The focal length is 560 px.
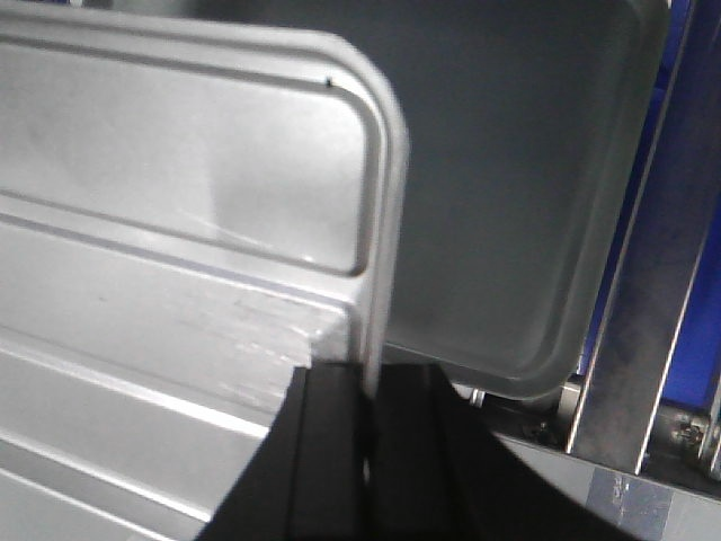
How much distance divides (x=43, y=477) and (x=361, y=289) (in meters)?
0.12

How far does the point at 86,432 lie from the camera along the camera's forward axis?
0.524 feet

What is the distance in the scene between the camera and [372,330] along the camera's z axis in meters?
0.12

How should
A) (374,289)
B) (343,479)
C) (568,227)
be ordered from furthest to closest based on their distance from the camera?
(568,227)
(374,289)
(343,479)

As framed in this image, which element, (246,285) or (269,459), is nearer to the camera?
(269,459)

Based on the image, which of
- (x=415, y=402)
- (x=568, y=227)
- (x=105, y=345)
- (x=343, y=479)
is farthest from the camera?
(x=568, y=227)

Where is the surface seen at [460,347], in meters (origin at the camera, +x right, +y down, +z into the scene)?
(0.056, 0.054, 0.310)

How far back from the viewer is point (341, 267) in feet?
0.40

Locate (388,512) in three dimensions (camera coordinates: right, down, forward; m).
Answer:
(0.004, 0.033, 0.071)

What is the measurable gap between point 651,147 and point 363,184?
0.756ft

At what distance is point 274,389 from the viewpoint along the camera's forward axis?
0.13 meters

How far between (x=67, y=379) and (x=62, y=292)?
27mm

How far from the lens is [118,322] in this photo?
14.5 cm

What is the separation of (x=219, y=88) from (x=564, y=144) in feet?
0.75

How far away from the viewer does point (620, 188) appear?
285mm

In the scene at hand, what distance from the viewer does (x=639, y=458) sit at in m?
0.28

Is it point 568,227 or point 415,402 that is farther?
point 568,227

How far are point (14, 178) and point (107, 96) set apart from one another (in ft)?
0.12

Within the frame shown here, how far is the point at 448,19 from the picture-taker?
1.030 feet

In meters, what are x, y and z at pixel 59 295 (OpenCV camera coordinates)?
(-0.081, 0.012, 0.150)

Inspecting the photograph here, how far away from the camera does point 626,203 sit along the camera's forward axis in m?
0.29

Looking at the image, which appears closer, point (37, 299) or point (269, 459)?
point (269, 459)

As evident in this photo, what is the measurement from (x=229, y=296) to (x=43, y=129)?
0.201ft
